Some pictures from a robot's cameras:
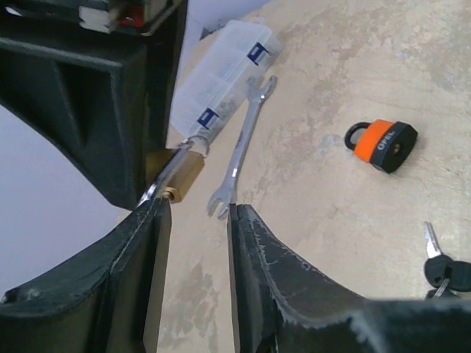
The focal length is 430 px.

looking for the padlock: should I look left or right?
Right.
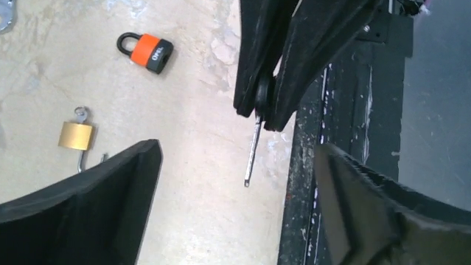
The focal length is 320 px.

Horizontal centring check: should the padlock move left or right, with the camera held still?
Right.
